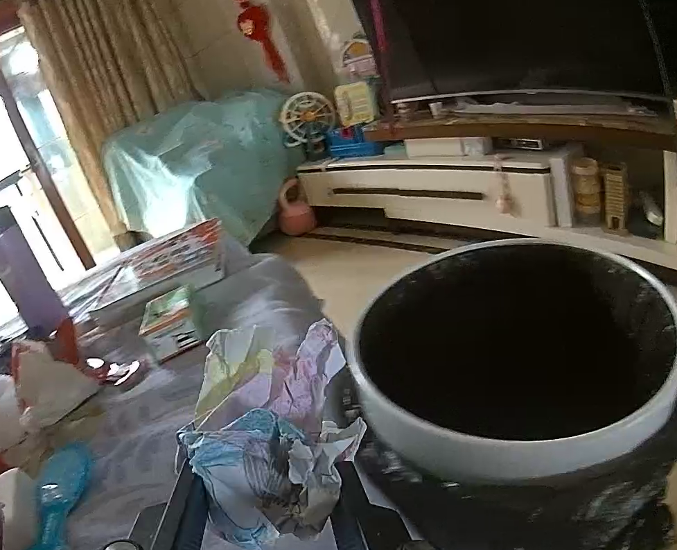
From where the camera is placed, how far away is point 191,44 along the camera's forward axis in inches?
97.19

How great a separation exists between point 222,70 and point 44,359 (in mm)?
2581

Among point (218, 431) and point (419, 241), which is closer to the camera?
point (218, 431)

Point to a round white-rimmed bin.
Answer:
(520, 433)

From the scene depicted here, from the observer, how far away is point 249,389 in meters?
0.12

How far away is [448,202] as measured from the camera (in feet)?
4.75

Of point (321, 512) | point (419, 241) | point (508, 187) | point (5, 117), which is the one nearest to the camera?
point (321, 512)

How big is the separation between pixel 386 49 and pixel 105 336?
1.46 meters

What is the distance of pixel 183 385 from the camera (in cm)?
27.9

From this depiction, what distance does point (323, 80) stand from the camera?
2.03 metres

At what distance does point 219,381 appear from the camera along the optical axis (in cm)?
12.1

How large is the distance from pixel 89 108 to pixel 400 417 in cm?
263.2

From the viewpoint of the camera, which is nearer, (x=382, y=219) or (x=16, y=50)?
(x=382, y=219)

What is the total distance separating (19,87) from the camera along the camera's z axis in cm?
217.2

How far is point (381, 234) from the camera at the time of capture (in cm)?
175.7

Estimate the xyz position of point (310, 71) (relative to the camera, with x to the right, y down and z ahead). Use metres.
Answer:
(-0.100, -1.038, 1.985)

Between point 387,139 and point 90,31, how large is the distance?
6.391ft

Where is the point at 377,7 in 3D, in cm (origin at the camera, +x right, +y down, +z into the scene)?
(18.3, -97.8, 133.2)
